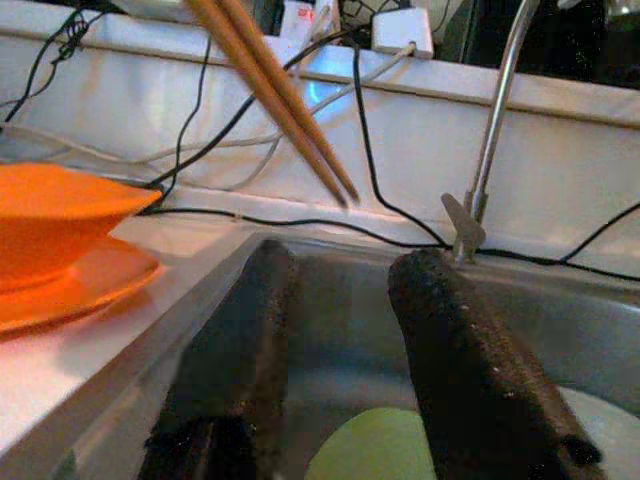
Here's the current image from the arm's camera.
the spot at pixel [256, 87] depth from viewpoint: 11 cm.
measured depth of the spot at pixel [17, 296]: 22 cm.
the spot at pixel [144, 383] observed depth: 17 cm.
